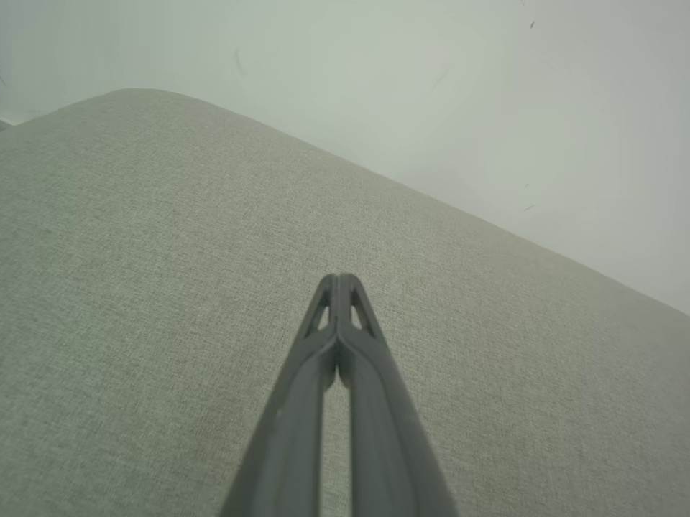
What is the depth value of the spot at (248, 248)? 25.0 centimetres.
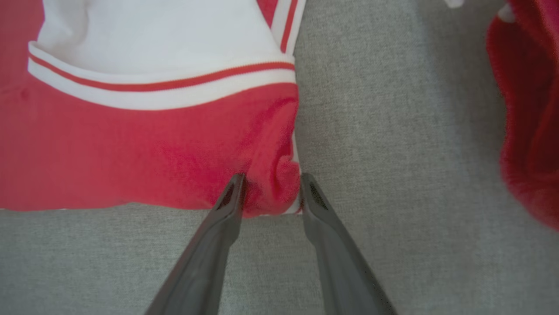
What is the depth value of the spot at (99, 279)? 12.2 centimetres.
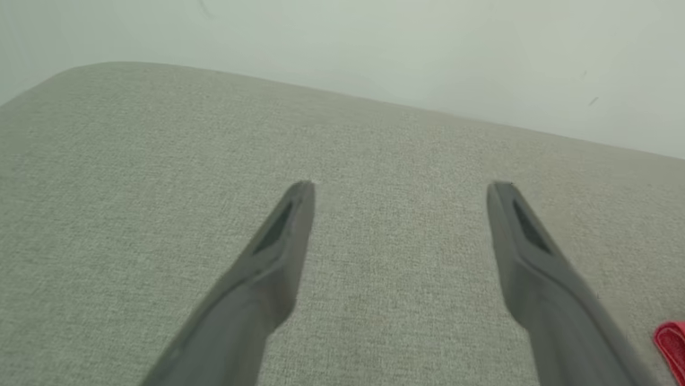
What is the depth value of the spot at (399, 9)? 55.8 centimetres.
